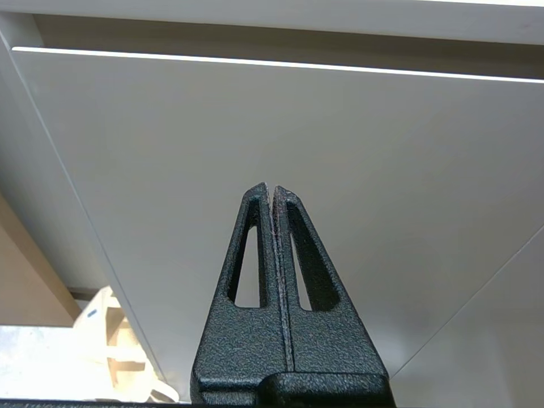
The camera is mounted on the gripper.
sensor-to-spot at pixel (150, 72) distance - 18.8 cm
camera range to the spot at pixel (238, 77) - 18.8 cm
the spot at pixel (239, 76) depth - 18.8 cm
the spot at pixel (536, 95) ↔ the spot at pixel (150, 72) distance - 20.0 cm
